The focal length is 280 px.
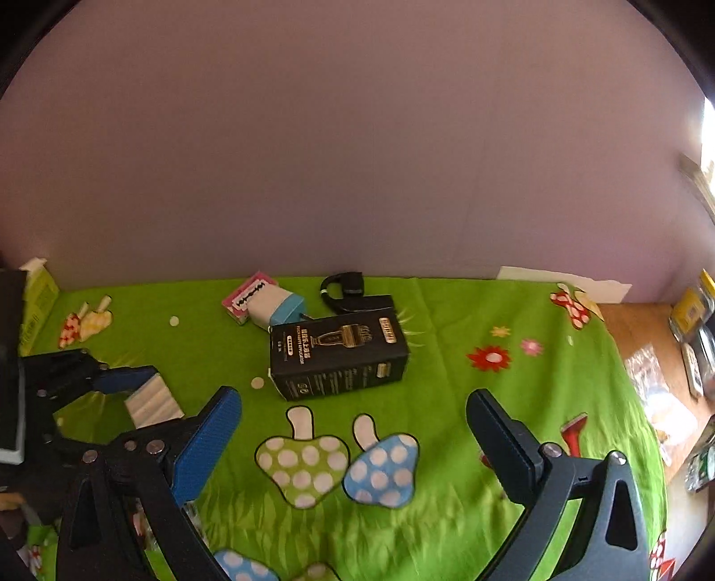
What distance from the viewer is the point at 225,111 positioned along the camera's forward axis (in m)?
0.14

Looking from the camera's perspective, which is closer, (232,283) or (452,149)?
(452,149)

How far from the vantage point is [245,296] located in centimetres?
22.1

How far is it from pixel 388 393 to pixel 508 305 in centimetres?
14.8

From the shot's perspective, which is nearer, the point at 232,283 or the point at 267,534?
the point at 267,534

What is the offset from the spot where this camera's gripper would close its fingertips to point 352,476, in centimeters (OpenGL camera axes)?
(-0.1, -6.0, -0.8)

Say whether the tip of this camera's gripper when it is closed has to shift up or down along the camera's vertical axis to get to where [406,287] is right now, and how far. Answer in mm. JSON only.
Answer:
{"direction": "up", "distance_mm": 55}

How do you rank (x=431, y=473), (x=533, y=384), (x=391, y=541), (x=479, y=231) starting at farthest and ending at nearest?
(x=479, y=231) > (x=533, y=384) > (x=431, y=473) > (x=391, y=541)

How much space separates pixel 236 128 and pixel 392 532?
0.27m

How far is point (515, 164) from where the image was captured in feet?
0.56

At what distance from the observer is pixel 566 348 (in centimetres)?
19.5

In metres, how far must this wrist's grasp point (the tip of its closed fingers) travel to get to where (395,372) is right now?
0.05

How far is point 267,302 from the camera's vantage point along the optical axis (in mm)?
206

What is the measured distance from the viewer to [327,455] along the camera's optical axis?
14.6 cm

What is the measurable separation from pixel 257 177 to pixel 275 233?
0.170 feet

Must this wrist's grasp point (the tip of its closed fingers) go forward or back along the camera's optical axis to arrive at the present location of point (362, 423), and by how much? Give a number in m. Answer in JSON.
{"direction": "forward", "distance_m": 0.033}

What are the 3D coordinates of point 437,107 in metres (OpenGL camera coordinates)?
(0.058, 0.138, -0.145)

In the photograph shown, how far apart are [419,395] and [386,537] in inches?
3.78

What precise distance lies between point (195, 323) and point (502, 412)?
0.760ft

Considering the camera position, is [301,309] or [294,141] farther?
[301,309]

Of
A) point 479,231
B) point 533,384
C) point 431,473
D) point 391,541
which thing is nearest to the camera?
point 391,541

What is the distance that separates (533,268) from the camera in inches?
9.89

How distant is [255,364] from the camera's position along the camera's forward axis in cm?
19.0

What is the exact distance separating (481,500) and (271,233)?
24.9cm

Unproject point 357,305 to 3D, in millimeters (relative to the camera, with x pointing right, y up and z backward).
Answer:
(4, 3, -219)

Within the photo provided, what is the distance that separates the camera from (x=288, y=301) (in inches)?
8.06

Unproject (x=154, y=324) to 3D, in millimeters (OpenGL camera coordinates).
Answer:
(-185, -15, -210)
